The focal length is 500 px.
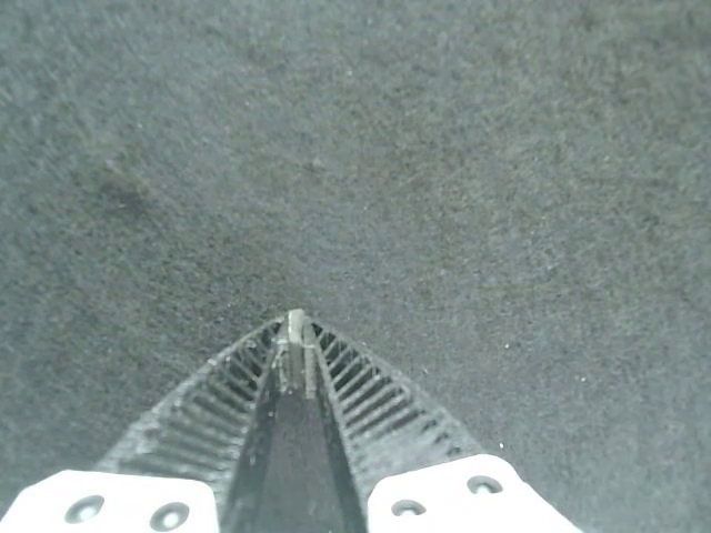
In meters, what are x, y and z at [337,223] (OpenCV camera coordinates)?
(-0.006, -0.013, 0.149)

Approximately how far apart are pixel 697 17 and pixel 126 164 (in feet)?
0.572

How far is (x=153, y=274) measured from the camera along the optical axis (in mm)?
150

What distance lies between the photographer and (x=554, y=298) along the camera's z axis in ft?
0.482

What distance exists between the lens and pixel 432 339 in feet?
0.484

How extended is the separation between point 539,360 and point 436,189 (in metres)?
0.058

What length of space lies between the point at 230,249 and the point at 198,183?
0.072 ft

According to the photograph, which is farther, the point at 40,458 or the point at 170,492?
the point at 40,458

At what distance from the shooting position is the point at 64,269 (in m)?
0.150

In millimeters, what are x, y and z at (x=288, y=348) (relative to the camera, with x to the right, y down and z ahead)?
(-16, 20, 119)

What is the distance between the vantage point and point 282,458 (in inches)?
5.60

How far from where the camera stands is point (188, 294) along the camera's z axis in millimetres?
149

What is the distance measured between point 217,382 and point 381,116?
9.0 cm

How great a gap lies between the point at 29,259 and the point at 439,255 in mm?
122

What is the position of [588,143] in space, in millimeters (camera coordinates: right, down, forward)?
(67, -36, 147)

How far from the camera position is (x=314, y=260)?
0.489 ft

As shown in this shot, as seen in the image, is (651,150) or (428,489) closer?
(428,489)

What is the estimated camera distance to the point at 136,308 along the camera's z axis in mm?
149

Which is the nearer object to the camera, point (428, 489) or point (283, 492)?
point (428, 489)

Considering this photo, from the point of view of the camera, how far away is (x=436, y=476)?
8.1 centimetres

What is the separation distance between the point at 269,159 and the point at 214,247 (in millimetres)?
31
